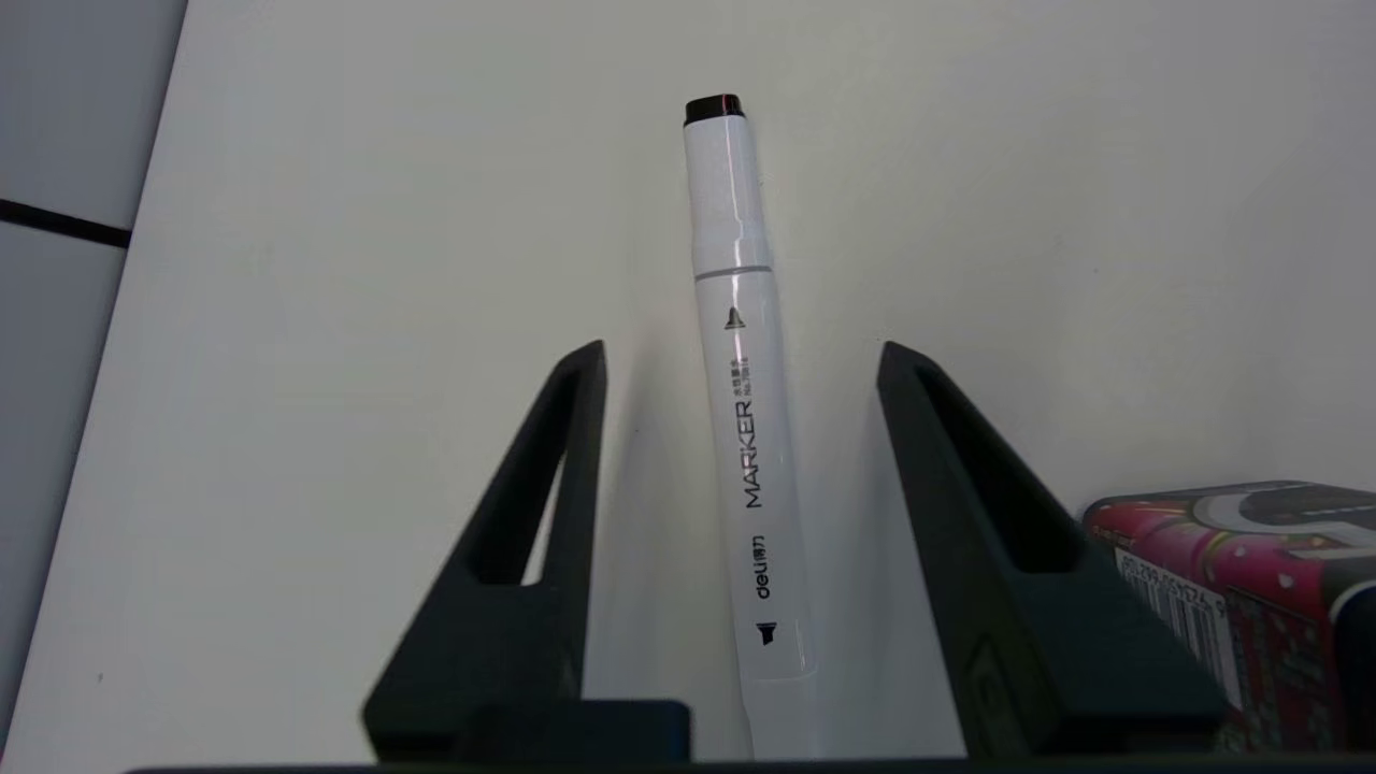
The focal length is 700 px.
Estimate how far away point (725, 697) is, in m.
0.15
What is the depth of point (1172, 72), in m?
0.14
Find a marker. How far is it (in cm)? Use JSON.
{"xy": [733, 264], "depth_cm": 14.2}
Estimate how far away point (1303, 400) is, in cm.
13.3
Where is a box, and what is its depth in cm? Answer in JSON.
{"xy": [1244, 557], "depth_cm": 8.8}
